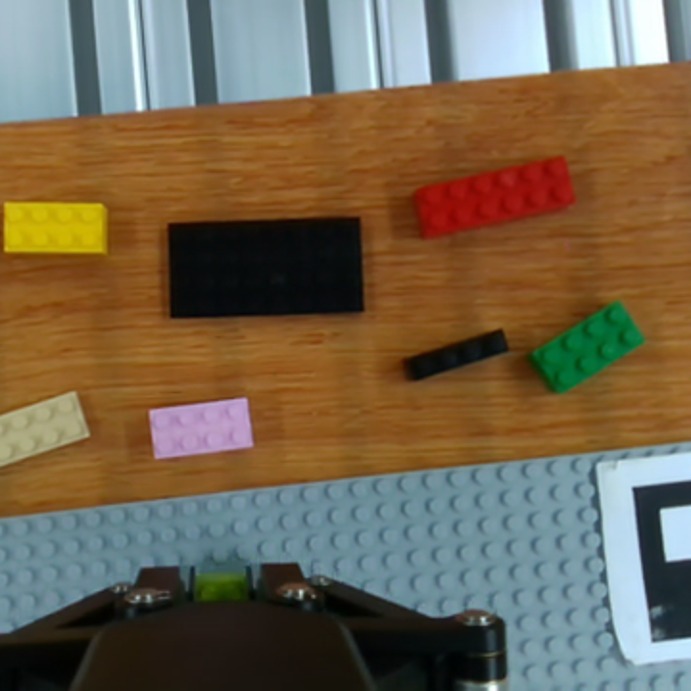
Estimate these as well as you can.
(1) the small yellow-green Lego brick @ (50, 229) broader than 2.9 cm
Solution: no
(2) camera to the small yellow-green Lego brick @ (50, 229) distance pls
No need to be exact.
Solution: about 28 cm
